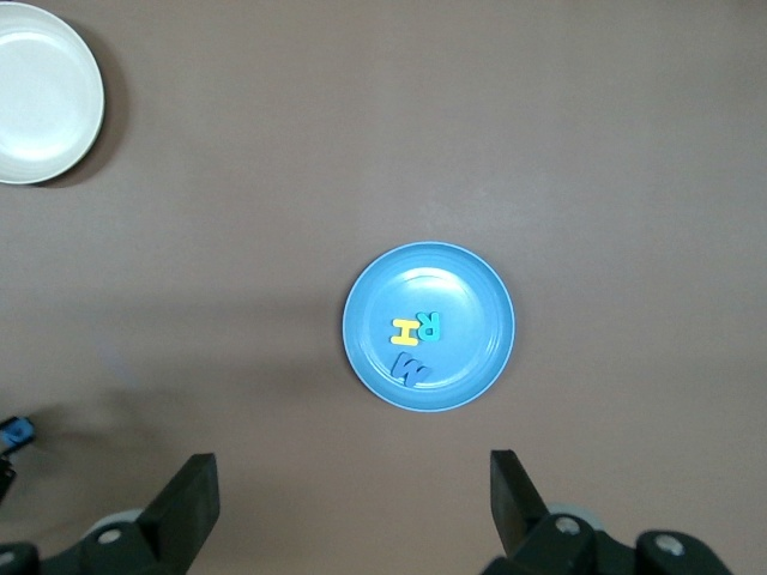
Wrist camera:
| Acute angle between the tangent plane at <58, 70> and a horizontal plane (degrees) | 3 |
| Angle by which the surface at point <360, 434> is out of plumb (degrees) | 90 |
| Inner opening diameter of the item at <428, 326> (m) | 0.19 |
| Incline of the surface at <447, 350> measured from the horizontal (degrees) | 1 |
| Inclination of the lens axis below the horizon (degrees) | 87 |
